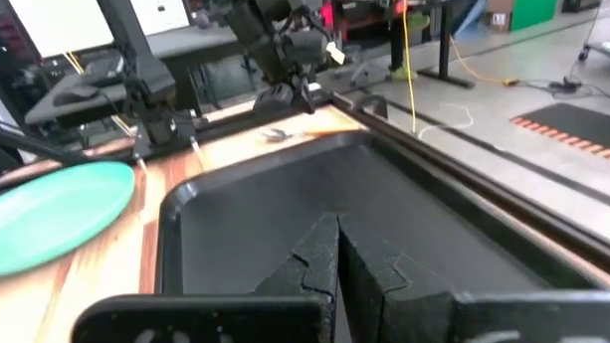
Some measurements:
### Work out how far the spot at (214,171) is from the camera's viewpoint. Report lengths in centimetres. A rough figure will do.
The camera is 51 cm from the spot at (214,171).

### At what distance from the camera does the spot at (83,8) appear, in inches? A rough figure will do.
96 in.

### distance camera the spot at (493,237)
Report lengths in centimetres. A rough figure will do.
33 cm or so.

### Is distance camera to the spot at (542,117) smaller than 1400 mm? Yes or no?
no

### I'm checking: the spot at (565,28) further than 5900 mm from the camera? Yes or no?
no

